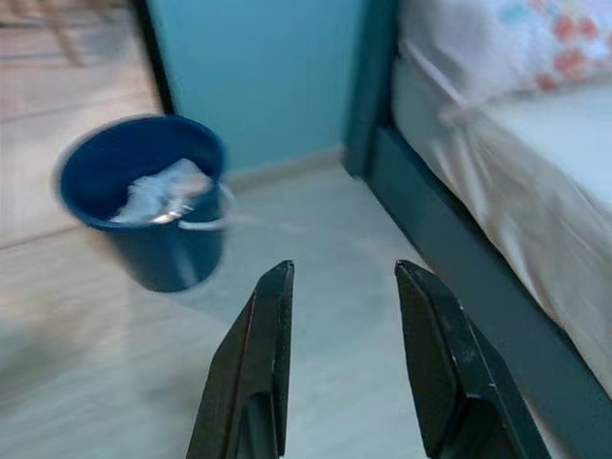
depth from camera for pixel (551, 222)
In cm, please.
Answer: 56.2 centimetres
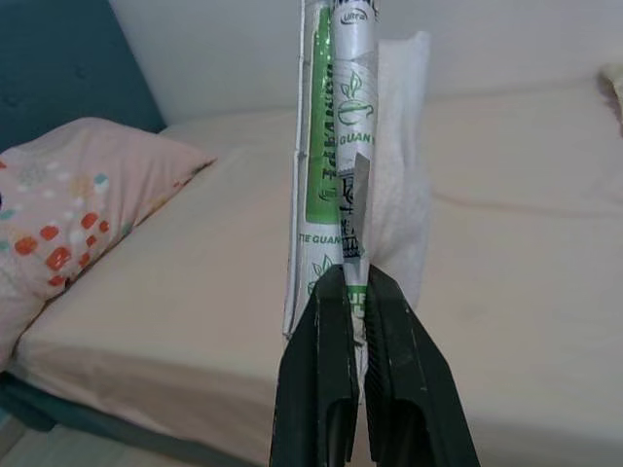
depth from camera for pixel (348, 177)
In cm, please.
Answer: 10.6 centimetres
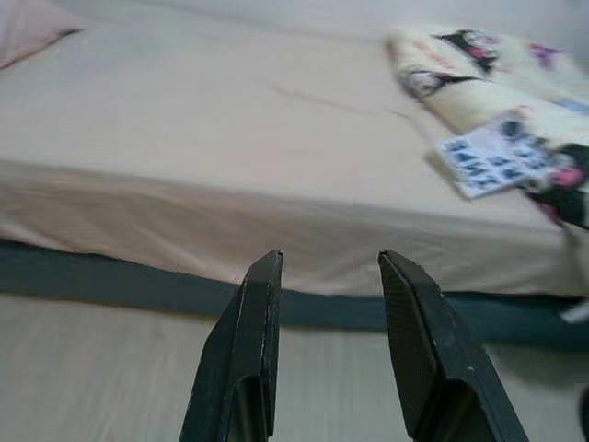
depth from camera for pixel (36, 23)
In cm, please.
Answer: 88.6 centimetres
